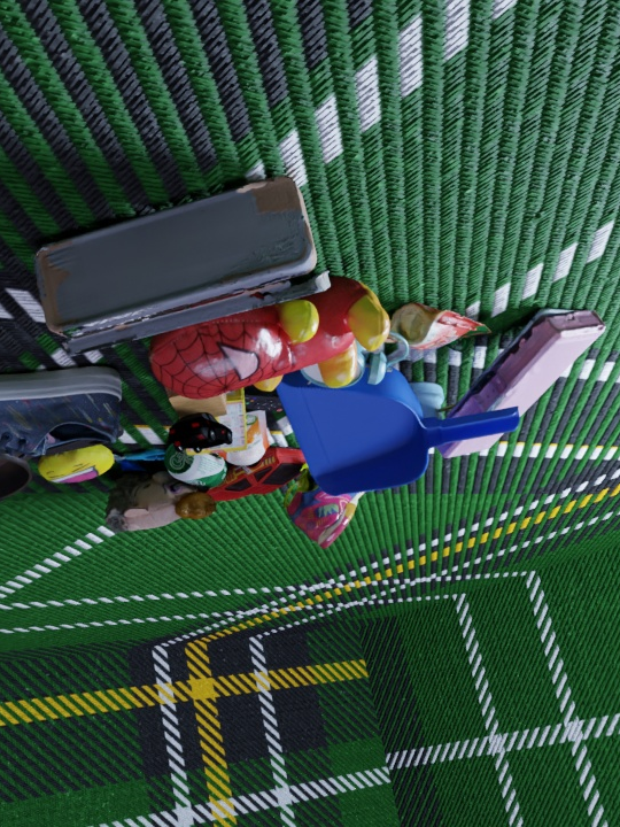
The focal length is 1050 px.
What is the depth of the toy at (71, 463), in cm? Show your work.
Endpoints: (40, 474), (115, 456)
Physical size ≈ 9.6 cm
Apparent size = √((115 − 40)² + (474 − 456)²) = 77 px
Distance = focal length × physical size ÷ apparent size = 1050 × 9.6 ÷ 77 = 130.9 cm
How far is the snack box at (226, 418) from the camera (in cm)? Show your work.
Endpoints: (227, 392), (227, 453)
Physical size ≈ 7.0 cm
Apparent size = 453 − 392 = 61 px
Distance = focal length × physical size ÷ apparent size = 1050 × 7.0 ÷ 61 = 120.5 cm
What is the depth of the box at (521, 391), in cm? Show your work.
Endpoints: (582, 310), (445, 458)
Physical size ≈ 23.4 cm
Apparent size = √((582 − 445)² + (458 − 310)²) = 202 px
Distance = focal length × physical size ÷ apparent size = 1050 × 23.4 ÷ 202 = 121.6 cm
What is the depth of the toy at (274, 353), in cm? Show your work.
Endpoints: (152, 373), (382, 307)
Physical size ≈ 21.6 cm
Apparent size = √((382 − 152)² + (373 − 307)²) = 239 px
Distance = focal length × physical size ÷ apparent size = 1050 × 21.6 ÷ 239 = 94.9 cm
